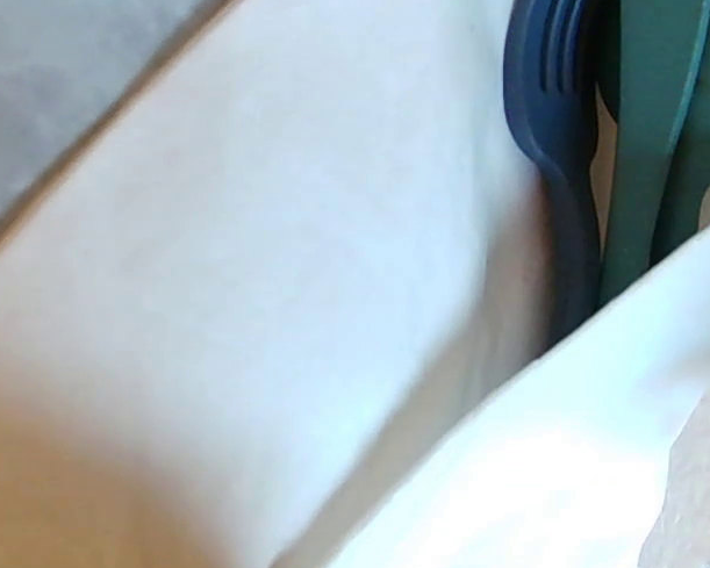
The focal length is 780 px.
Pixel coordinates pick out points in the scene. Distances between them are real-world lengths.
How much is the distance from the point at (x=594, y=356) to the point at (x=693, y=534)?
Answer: About 173 millimetres, straight-line.
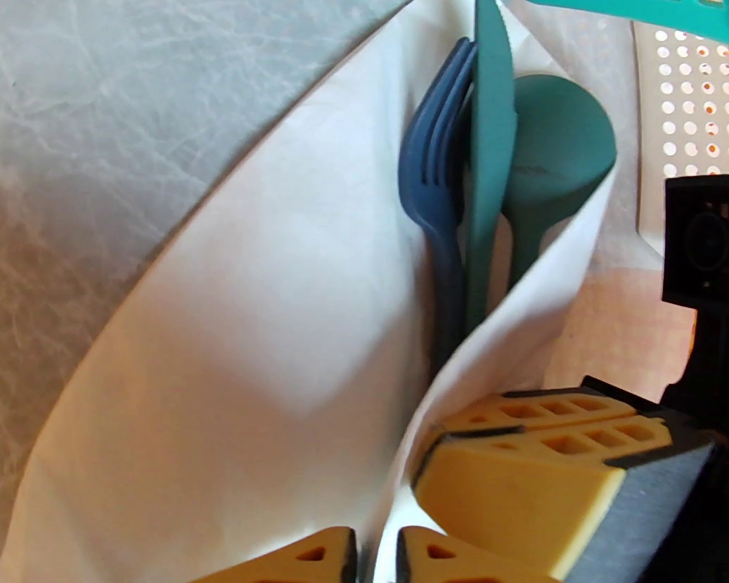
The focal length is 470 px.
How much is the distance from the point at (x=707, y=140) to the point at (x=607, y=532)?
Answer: About 258 millimetres, straight-line.
